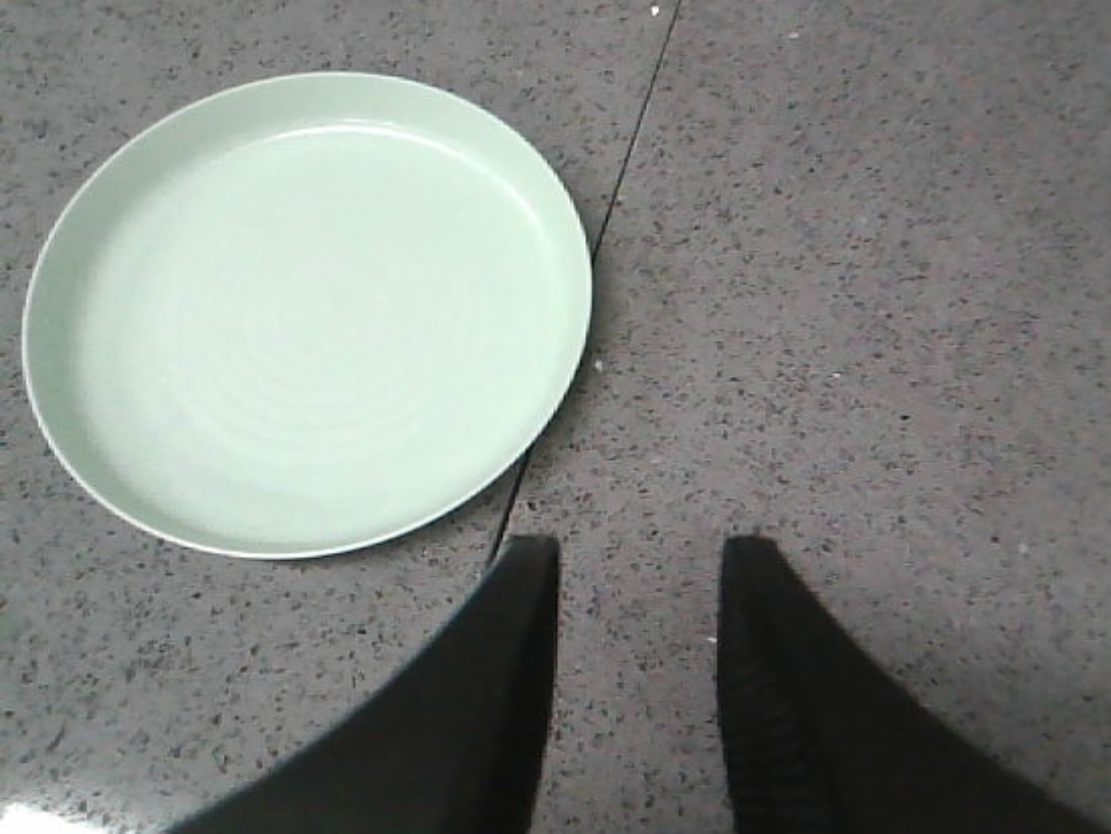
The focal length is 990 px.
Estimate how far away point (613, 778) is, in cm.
29.5
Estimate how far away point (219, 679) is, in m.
0.303
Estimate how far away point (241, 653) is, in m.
0.306
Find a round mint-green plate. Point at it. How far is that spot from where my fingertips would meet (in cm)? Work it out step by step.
Where the fingertips would meet: pixel (646, 607), depth ~ 12.0 cm
Round mint-green plate: pixel (308, 316), depth ~ 36.0 cm
Forward = object depth - fingertip depth = 36.0 - 12.0 = 24.0 cm
Right of the fingertips ~ -12.2 cm
Down from the fingertips ~ -4.6 cm
Total distance = sqrt(forward**2 + right**2 + down**2) = sqrt(24.0**2 + (-12.2)**2 + (-4.6)**2) = 27.3 cm
